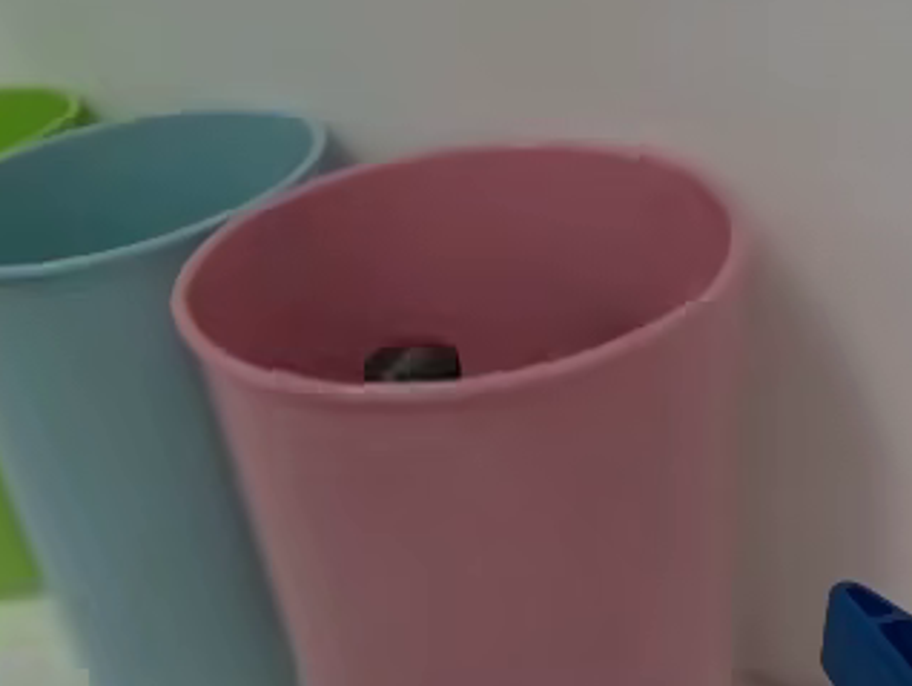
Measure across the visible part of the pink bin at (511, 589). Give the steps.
Actual span: about 13.8 cm
Edges: (289, 622), (735, 474)
Span in the image = sqrt((735 - 289)^2 + (622 - 474)^2) = 470 px
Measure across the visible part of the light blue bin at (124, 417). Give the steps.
Actual span: about 23.0 cm
Edges: (85, 666), (127, 122)
Span in the image = sqrt((127 - 85)^2 + (666 - 122)^2) = 546 px
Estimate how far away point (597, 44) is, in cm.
37.3
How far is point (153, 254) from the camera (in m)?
0.362
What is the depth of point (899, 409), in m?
0.360
